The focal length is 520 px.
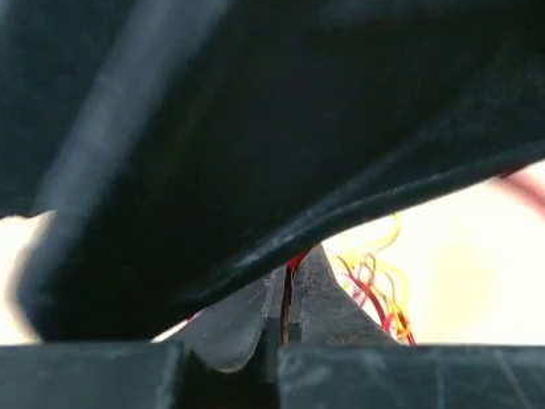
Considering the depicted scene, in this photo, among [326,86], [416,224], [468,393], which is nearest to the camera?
[468,393]

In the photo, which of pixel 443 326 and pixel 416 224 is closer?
pixel 443 326

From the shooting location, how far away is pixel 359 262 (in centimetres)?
35.3

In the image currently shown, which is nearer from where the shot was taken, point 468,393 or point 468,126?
point 468,393

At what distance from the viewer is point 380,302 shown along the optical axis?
1.112 feet

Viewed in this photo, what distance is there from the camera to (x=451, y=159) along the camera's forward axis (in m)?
0.067

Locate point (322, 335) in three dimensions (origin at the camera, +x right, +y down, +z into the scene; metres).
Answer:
(0.008, 0.020, 0.080)

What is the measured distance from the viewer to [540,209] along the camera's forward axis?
0.352 metres

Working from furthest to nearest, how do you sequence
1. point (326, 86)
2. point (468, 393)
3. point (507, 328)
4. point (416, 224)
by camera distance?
point (416, 224), point (507, 328), point (326, 86), point (468, 393)

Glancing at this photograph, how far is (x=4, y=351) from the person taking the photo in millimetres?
36

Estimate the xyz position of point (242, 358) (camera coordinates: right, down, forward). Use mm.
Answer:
(-4, 20, 68)

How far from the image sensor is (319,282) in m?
0.106

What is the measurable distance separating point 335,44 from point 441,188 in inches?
1.13

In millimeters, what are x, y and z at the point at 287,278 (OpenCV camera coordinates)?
(3, 16, 112)

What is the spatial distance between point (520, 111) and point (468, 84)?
10mm

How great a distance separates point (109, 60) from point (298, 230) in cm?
3.0

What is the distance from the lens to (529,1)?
60 millimetres

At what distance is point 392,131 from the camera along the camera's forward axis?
6.3 centimetres

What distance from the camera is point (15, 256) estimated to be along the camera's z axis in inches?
15.38

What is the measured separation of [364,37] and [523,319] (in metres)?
0.323

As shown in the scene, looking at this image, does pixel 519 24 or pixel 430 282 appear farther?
pixel 430 282

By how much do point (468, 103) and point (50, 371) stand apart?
0.196 ft

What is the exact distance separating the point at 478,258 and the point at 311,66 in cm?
32.7
